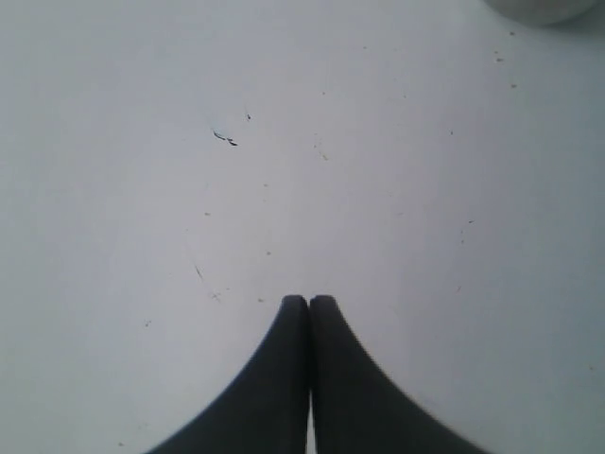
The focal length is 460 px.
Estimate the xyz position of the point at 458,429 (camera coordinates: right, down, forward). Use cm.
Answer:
(7.1, 10.2, 21.3)

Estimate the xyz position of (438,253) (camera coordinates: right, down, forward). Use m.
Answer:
(0.066, 0.023, 0.225)

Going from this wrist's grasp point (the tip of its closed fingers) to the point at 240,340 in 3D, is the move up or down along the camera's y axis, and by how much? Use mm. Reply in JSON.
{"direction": "down", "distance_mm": 34}

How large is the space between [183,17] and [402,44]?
0.12 metres

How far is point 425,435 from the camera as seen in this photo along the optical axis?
0.06 m

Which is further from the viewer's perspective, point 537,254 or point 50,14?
point 50,14

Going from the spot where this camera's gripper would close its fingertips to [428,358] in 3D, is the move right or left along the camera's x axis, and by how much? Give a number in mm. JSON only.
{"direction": "right", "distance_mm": 58}

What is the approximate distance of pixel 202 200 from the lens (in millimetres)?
239

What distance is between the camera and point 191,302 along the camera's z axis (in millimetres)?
232

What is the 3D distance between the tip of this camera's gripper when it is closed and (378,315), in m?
0.11

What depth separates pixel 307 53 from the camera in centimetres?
24.6

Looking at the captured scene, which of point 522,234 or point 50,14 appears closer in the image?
point 522,234

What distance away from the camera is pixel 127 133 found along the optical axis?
24.8 centimetres

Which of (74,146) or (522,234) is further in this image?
(74,146)

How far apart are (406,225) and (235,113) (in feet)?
0.34

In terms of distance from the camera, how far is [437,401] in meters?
0.22

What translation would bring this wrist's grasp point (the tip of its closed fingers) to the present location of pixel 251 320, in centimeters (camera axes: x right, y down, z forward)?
(-2.6, 2.4, 10.9)

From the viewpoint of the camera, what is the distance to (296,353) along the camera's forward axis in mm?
87

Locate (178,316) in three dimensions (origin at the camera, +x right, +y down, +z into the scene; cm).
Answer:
(-6.1, 5.5, 23.2)

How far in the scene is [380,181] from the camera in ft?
0.76

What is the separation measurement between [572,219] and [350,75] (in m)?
0.13

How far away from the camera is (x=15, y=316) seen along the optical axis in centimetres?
23.9

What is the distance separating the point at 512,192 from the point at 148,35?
206mm

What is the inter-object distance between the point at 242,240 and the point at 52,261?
99 millimetres

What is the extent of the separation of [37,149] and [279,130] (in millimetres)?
130
